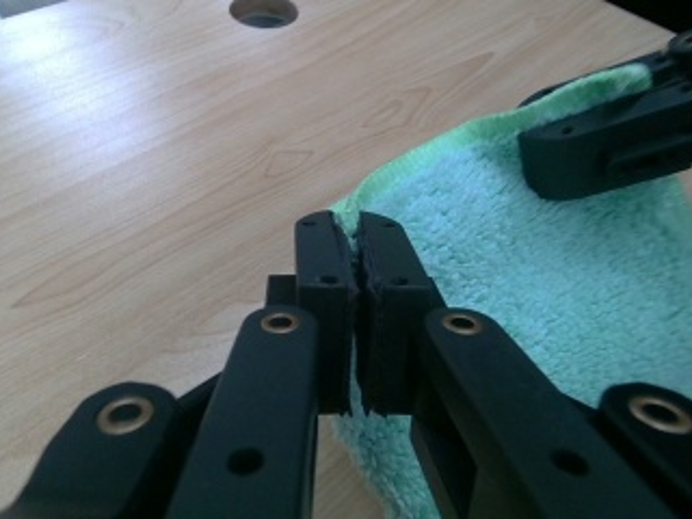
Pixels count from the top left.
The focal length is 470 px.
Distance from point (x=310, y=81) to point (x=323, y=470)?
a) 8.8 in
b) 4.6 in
a
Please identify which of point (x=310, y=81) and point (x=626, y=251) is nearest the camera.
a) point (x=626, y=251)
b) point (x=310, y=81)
a
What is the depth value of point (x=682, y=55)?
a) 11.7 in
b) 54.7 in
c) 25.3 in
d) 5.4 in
d
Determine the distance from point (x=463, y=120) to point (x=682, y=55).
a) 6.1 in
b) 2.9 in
a
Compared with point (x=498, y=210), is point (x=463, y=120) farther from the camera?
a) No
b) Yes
b
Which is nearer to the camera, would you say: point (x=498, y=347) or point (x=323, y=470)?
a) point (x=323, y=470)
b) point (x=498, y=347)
b
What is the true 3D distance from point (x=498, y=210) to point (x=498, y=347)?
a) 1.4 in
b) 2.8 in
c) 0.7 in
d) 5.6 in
b
